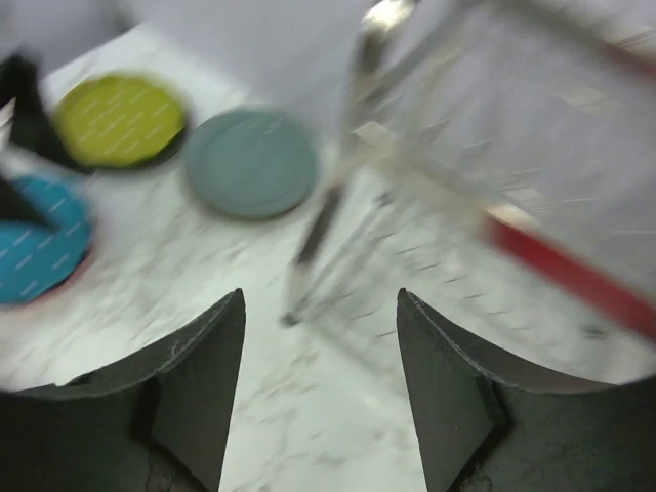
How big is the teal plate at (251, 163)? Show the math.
Real size ≈ 19.9 cm
Opposite edges: (190, 182), (312, 147)
Size in pixels = √((312 - 190)² + (182 - 147)²) = 127 px
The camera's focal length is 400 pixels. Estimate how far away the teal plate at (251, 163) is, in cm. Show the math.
Depth = focal length · real size / size in pixels = 400 · 19.9 / 127 = 62.7 cm
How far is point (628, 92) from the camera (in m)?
0.39
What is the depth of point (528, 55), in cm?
42.5
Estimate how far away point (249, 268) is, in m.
0.57
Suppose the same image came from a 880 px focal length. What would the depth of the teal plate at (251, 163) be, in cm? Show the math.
Depth = focal length · real size / size in pixels = 880 · 19.9 / 127 = 137.9 cm
